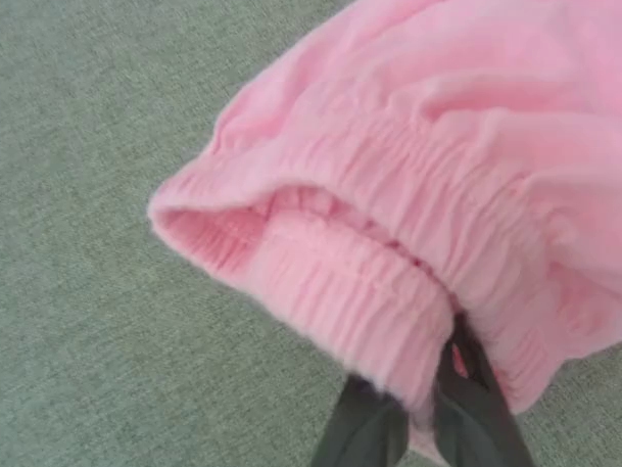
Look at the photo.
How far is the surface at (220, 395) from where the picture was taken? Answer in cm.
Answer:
16.0 centimetres.
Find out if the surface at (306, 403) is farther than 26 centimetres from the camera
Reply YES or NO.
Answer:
NO.
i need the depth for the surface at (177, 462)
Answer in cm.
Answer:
15.7 centimetres.
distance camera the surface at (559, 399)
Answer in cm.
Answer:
14.0 centimetres.
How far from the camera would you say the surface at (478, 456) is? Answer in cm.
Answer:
6.4 centimetres.
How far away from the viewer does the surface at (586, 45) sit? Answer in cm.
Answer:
13.9 centimetres.
